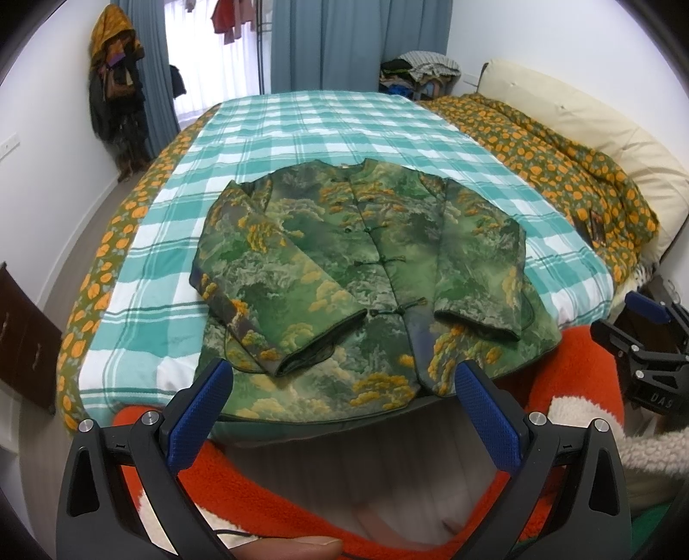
> How far off is the spot at (239,90) from whoever took this picture?
220.7 cm
> camera to the spot at (435,301) distance pls
34.6 cm
> Tell me how far it is between the spot at (239,90) and the spot at (173,424).
327.1 cm
> What's the distance to the spot at (279,117) from the camera position?
95.2 cm
> How far into the scene is the spot at (391,334), counting from the camera?
32.0 cm
> Guess how far the spot at (169,94) is from the lens.
156.6 cm
